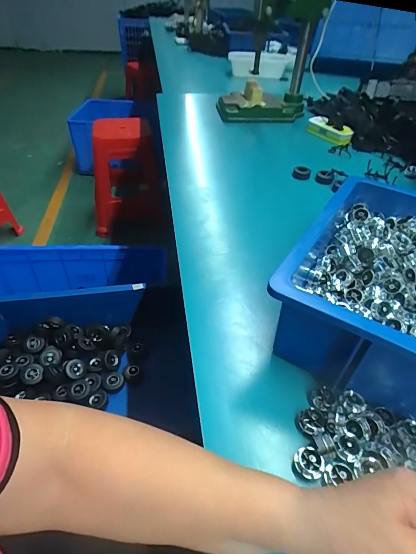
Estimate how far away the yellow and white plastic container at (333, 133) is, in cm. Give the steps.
Opposite edges: (308, 122), (351, 140)
Physical span ≈ 12.8 cm
Span in pixels = √((351 - 308)² + (140 - 122)²) = 47 px
Focal length ≈ 350 px
Distance from the camera = focal length × physical span / span in pixels = 350 × 12.8 / 47 = 95.3 cm
